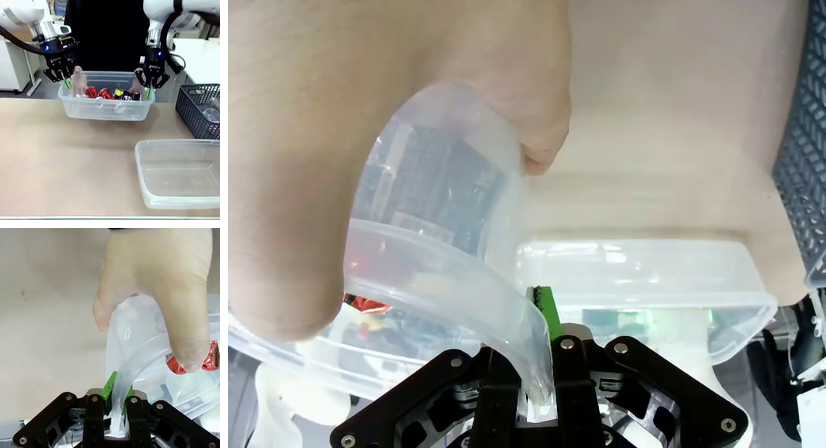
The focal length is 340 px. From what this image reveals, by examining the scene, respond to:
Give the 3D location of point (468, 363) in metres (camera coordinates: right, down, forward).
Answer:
(-0.019, 0.043, 0.103)

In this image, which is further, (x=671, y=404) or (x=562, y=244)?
(x=562, y=244)

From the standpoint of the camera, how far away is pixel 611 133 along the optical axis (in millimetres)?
279

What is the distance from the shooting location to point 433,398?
0.296 feet

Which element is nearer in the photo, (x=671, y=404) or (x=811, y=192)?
(x=671, y=404)

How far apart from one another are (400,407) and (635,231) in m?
0.33

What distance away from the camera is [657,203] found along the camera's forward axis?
33.8cm

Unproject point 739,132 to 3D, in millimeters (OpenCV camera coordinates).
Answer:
(192, -90, 257)

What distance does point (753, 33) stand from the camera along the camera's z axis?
0.611 ft

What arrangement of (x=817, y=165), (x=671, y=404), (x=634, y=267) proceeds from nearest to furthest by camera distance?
(x=671, y=404)
(x=817, y=165)
(x=634, y=267)

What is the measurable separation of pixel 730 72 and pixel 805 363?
6.510 feet

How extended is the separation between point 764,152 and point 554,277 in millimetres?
261

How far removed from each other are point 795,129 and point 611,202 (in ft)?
0.66

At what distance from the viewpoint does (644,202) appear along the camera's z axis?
0.34 metres

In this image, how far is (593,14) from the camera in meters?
0.20

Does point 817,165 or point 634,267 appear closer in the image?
point 817,165

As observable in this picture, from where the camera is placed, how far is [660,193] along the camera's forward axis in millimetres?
326

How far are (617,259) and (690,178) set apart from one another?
125 mm

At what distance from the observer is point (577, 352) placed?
105 millimetres

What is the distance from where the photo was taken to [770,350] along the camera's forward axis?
6.636 ft

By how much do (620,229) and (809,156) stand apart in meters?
0.22

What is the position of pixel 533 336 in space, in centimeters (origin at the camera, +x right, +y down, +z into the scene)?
(0.2, 3.5, 11.0)

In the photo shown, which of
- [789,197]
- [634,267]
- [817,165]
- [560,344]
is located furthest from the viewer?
[634,267]
